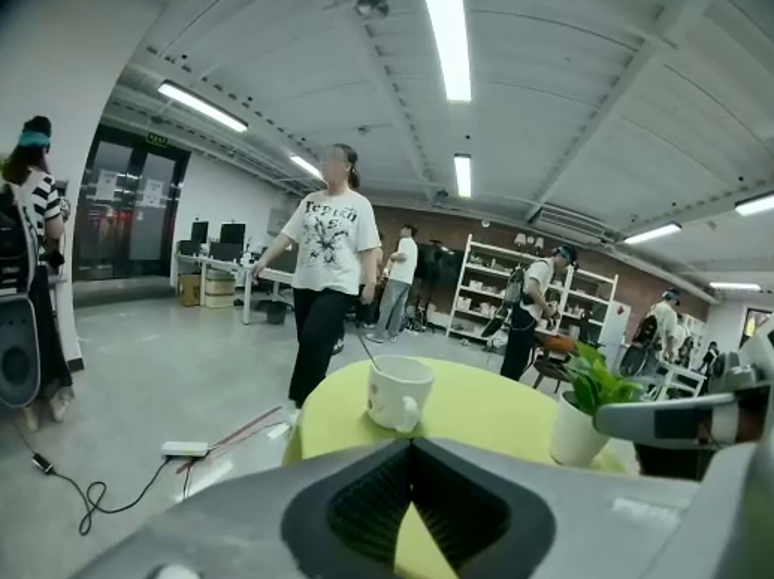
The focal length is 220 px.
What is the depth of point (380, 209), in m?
4.66
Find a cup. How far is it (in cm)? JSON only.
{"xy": [398, 393], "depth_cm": 30.7}
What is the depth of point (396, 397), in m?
0.31
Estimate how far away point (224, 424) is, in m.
1.02
